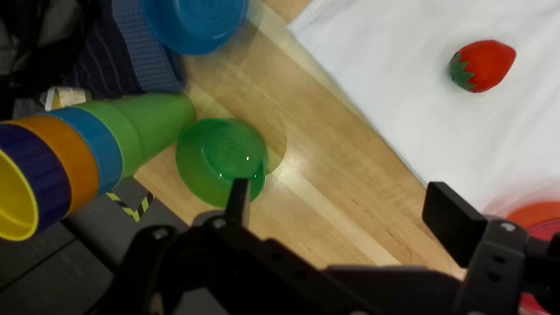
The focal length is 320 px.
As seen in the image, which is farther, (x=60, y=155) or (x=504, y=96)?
(x=504, y=96)

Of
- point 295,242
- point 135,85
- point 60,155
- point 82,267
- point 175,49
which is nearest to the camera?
point 60,155

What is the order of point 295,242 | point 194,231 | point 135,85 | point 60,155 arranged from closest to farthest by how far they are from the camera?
point 194,231
point 60,155
point 135,85
point 295,242

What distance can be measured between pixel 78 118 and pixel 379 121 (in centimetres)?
29.6

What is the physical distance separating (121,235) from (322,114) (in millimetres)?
2004

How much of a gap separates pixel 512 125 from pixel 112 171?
38.4cm

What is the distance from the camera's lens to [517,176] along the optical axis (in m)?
0.337

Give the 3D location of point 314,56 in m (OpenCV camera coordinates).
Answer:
(0.038, -0.111, 0.353)

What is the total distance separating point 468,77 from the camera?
0.290 m

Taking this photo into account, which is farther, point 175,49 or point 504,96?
point 175,49

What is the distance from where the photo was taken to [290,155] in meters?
0.414

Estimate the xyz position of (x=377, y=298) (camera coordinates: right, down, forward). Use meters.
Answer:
(0.025, 0.036, 0.082)

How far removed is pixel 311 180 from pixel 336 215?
58mm

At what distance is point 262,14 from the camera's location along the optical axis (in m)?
0.361

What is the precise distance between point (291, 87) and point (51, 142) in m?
0.243

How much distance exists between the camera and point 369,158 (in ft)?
1.260

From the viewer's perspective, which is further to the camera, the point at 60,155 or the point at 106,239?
the point at 106,239

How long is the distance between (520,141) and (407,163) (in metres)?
0.108

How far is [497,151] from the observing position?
0.334 meters

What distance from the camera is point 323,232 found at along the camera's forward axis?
1.454 feet

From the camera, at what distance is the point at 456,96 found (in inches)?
12.89

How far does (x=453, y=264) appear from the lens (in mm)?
401

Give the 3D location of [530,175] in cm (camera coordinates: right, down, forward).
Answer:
(25.9, 1.9, 33.2)
